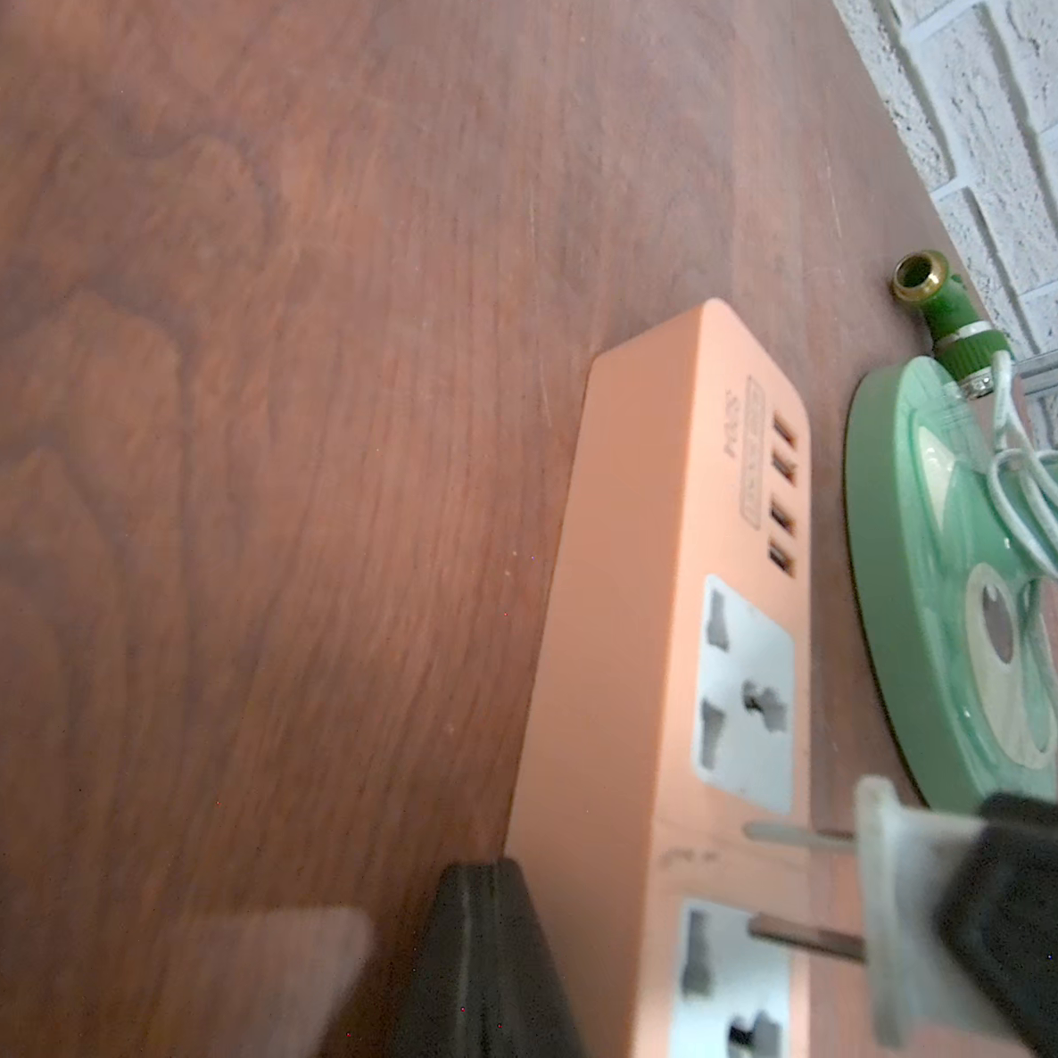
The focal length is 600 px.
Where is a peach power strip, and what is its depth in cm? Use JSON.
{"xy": [672, 691], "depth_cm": 9.2}
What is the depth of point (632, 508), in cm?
11.3
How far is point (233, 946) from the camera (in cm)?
7.4
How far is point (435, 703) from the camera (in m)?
0.099
